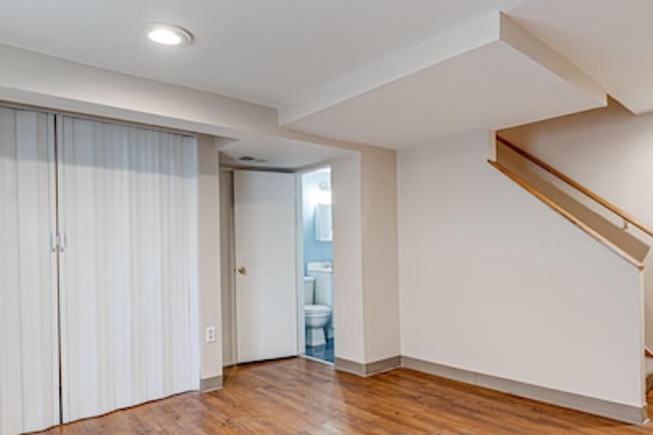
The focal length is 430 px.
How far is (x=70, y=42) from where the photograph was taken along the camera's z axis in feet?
7.46

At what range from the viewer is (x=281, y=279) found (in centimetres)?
439

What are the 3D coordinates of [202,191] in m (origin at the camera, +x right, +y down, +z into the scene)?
(-0.99, -0.19, 3.50)

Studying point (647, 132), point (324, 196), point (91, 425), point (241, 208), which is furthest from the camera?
point (324, 196)

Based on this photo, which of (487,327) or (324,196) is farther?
(324,196)

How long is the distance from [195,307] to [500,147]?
2931 millimetres

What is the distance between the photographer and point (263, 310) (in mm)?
4284

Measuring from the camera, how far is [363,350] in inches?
145

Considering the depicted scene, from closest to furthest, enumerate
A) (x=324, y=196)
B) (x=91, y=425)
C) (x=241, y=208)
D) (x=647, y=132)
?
(x=91, y=425), (x=647, y=132), (x=241, y=208), (x=324, y=196)

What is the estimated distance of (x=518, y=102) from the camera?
2730 millimetres

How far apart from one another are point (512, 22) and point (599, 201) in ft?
6.62

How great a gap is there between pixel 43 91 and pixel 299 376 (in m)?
2.77

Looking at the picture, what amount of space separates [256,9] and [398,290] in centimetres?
283

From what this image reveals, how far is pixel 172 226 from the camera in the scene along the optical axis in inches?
133

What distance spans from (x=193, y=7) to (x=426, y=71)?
116 cm

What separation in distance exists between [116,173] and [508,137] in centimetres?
337

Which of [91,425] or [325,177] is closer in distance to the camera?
[91,425]

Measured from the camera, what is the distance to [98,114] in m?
2.77

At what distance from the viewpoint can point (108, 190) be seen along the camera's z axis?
310 centimetres

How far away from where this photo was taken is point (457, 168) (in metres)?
3.62

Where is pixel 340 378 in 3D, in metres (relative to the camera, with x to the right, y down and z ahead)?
(0.13, 1.42, 3.64)

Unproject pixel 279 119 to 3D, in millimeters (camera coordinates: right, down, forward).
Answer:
(-343, -726, 3299)

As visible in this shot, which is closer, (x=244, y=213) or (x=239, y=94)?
(x=239, y=94)
